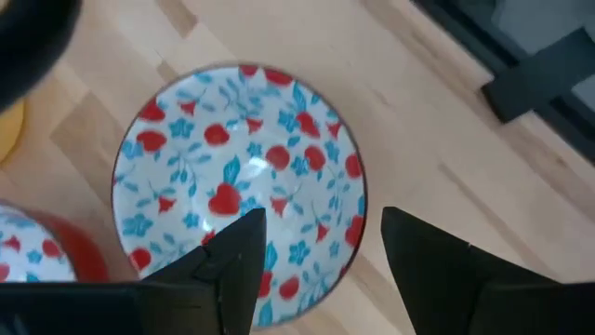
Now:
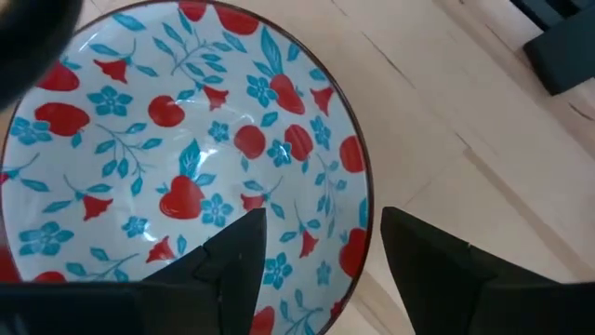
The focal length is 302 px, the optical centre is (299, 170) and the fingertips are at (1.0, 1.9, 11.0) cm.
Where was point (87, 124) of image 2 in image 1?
[165, 144]
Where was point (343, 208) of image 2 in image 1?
[348, 204]
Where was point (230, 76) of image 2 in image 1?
[266, 111]
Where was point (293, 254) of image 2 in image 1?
[311, 240]
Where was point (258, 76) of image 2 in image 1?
[288, 112]
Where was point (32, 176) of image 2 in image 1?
[130, 180]
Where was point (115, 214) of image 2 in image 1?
[178, 210]
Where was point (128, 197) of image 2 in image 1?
[187, 198]
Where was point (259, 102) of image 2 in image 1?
[286, 129]
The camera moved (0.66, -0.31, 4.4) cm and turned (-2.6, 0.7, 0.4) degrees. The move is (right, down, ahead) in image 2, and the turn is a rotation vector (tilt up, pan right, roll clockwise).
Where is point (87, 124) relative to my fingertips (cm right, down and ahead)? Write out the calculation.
In image 1: (165, 144)
Lens distortion: small
With the camera's turn undone = (165, 144) rotated by (2.6, -0.7, -0.4) degrees = (160, 131)
Parallax in x = 160 - 87 = 73 px
Pixels from centre = 160 - 299 = -139 px
Depth = (focal length * move right - pixels from centre * move ahead) / parallax = (302 * 0.66 - (-139) * 4.4) / 73 = (199.32 - (-611.6)) / 73 = 810.92 / 73 = 11.1 cm
Right of the camera = (x - centre x) * depth / focal length = (87 - 299) * 11.1 / 302 = -7.8 cm
Down from the camera = (y - centre y) * depth / focal length = (124 - 170) * 11.1 / 302 = -1.7 cm
From the fingertips = (right, down, depth) - fingertips = (-7.8, -1.7, 11.1) - (1.0, 1.9, 11.0) = (-8.8, -3.6, 0.1) cm
Would the fingertips close on that exact spot? no
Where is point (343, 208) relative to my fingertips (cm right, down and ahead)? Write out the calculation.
In image 1: (348, 204)
Lens distortion: small
With the camera's turn undone = (348, 204) rotated by (2.6, -0.7, -0.4) degrees = (344, 190)
Parallax in y = 190 - 208 = -18 px
Pixels from centre = 190 - 170 = 20 px
Depth = (focal length * move down - pixels from centre * move ahead) / parallax = (302 * (-0.31) - 20 * 4.4) / (-18) = (-93.62 - 88) / (-18) = -181.62 / (-18) = 10.1 cm
Right of the camera = (x - centre x) * depth / focal length = (343 - 299) * 10.1 / 302 = 1.5 cm
Down from the camera = (y - centre y) * depth / focal length = (208 - 170) * 10.1 / 302 = 1.3 cm
From the fingertips = (right, down, depth) - fingertips = (1.5, 1.3, 10.1) - (1.0, 1.9, 11.0) = (0.5, -0.6, -0.9) cm
Would the fingertips close on that exact spot? yes
